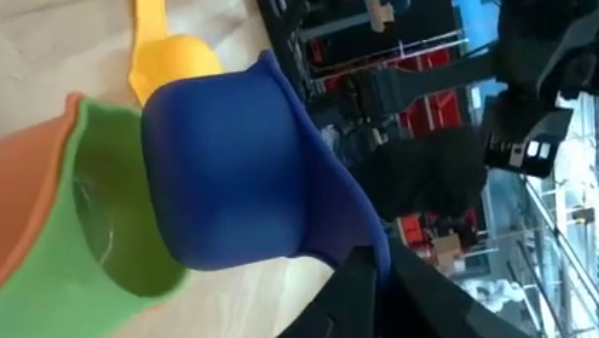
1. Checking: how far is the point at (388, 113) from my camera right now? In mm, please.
Approximately 674 mm.
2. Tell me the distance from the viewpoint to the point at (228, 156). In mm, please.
Approximately 147 mm.
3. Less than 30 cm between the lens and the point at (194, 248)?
Yes.
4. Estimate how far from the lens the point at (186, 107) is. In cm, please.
Approximately 15.1 cm.
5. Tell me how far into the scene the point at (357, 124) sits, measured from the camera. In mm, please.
Approximately 713 mm.
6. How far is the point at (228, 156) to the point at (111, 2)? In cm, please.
Approximately 21.1 cm.
